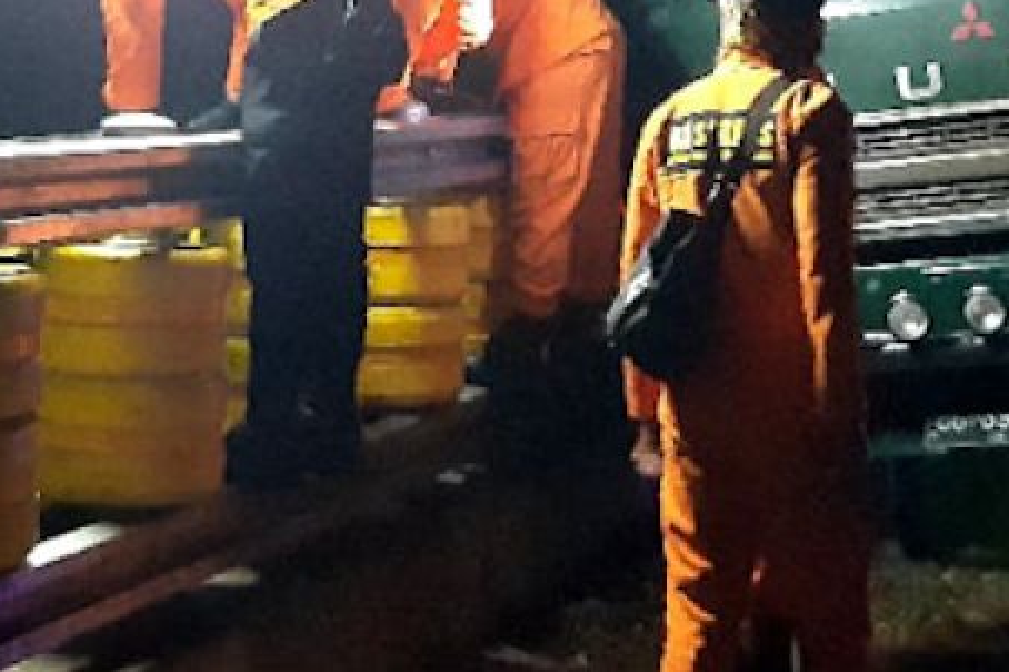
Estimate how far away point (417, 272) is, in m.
5.98
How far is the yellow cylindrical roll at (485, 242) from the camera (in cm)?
662.1
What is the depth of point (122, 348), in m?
4.53
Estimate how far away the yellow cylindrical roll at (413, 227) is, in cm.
593.8
